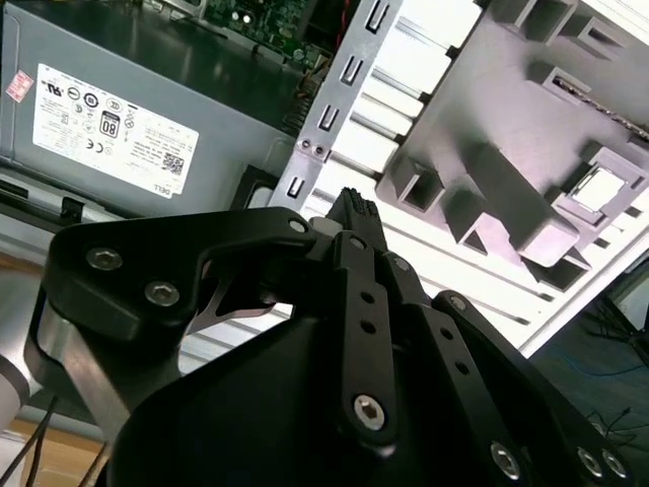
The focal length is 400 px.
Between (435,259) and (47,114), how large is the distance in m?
0.349

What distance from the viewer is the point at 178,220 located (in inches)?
3.74

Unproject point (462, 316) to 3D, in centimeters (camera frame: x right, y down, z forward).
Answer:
(3.9, 2.1, 11.3)

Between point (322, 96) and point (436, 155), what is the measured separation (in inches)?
8.21

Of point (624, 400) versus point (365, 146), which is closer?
point (365, 146)

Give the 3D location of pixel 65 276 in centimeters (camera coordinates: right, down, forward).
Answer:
(-4.5, 0.6, 6.9)

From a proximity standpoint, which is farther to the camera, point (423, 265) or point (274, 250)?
point (423, 265)

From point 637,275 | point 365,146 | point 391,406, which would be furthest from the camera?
point 637,275

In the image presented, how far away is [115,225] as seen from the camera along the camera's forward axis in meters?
0.084

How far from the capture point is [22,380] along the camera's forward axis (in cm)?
39.8

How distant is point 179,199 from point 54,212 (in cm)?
6.7

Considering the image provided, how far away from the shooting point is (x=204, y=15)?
0.951 ft

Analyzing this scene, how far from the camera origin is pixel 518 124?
0.337 meters

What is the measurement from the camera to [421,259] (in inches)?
16.60

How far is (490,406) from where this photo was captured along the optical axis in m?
0.076

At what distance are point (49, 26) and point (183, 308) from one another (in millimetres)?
176

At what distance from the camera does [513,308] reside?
0.452m

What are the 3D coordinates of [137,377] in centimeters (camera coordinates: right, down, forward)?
(-3.3, 2.4, 7.0)

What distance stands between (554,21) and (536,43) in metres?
0.039

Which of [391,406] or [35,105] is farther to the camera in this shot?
[35,105]

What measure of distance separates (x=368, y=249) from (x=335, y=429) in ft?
0.226

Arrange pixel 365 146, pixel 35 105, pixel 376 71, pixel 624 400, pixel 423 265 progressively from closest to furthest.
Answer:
pixel 35 105 → pixel 376 71 → pixel 365 146 → pixel 423 265 → pixel 624 400

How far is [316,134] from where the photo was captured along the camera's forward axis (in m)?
0.181
